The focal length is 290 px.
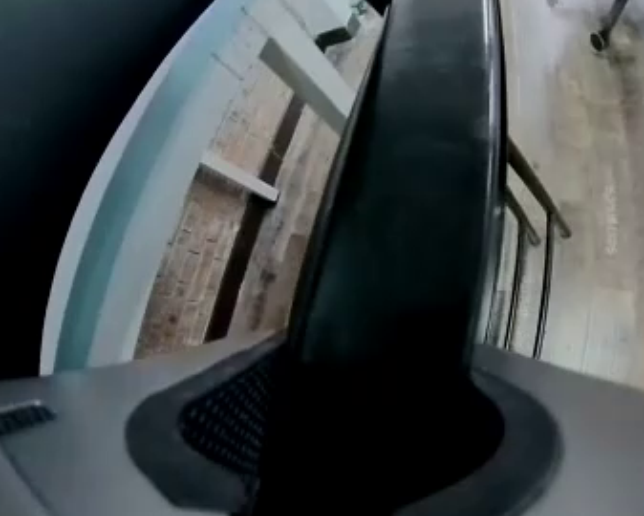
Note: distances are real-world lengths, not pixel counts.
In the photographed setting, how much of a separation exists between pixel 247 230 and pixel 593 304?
1371mm

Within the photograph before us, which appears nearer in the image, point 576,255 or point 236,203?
point 576,255

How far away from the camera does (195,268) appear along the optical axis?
132.6 cm

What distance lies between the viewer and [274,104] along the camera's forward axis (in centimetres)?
138.6

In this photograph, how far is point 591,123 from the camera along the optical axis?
1.845ft

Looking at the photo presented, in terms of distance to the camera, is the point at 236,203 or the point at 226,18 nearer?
the point at 226,18

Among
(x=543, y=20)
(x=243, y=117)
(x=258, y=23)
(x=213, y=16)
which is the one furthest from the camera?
(x=243, y=117)

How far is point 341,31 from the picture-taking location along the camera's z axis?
125.1 centimetres

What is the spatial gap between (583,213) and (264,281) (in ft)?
3.99

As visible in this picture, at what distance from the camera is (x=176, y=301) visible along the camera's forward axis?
1.30m

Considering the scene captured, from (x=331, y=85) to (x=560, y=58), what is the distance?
89.3 centimetres

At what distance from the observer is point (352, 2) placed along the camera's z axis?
113.3 centimetres

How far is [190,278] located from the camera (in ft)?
4.32

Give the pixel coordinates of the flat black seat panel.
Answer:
(421,144)

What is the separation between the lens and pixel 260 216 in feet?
4.81

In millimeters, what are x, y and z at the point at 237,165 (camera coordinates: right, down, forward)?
(-413, -436, 1330)

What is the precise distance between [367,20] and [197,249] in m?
1.47

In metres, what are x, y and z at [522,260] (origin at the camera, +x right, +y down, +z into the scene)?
(0.497, 0.026, 0.640)
